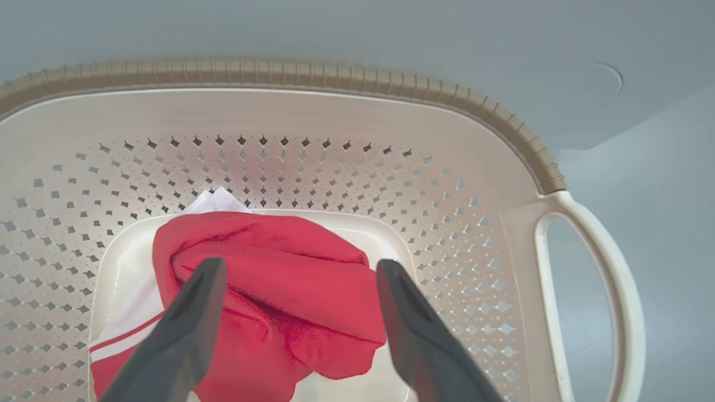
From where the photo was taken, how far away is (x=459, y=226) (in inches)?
8.18

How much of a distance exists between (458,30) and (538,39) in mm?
56

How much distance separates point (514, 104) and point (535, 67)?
5.2 centimetres

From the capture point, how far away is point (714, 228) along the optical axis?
1.364 ft

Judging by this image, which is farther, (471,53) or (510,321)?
(471,53)

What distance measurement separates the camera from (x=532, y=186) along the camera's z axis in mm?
170

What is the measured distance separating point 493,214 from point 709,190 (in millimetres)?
387

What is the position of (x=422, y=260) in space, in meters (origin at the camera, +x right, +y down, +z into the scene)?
(0.039, 0.037, 0.235)

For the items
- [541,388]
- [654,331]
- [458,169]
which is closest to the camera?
[541,388]

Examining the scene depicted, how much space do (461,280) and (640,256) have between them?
0.269 metres

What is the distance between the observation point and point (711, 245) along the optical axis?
408 millimetres

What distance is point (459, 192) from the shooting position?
0.670 feet

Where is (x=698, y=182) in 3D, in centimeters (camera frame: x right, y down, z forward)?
(35.2, -1.8, 42.6)

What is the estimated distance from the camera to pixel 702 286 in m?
0.389

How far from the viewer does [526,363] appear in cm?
16.4

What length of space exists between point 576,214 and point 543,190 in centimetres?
1.7

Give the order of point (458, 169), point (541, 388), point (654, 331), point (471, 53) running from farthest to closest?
point (654, 331)
point (471, 53)
point (458, 169)
point (541, 388)

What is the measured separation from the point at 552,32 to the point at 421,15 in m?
0.086

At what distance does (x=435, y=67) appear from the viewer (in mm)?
259

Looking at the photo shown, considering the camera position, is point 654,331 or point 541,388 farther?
point 654,331

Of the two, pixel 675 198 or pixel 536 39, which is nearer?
pixel 536 39

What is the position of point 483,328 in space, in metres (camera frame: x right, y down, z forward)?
(0.062, 0.063, 0.190)

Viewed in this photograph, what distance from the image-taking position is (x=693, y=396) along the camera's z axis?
0.348 m
